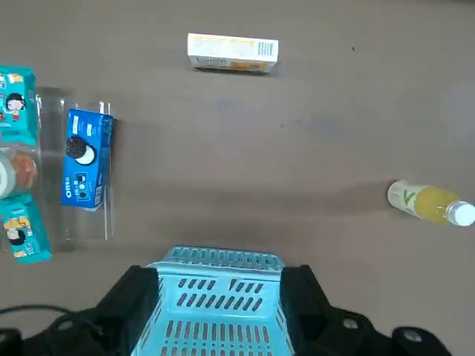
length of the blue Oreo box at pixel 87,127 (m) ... 0.174
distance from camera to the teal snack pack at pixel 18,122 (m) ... 0.459
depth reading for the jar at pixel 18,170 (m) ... 0.452
